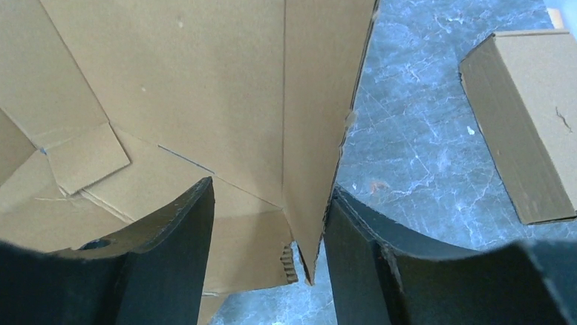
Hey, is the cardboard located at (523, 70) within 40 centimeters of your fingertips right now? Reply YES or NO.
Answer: YES.
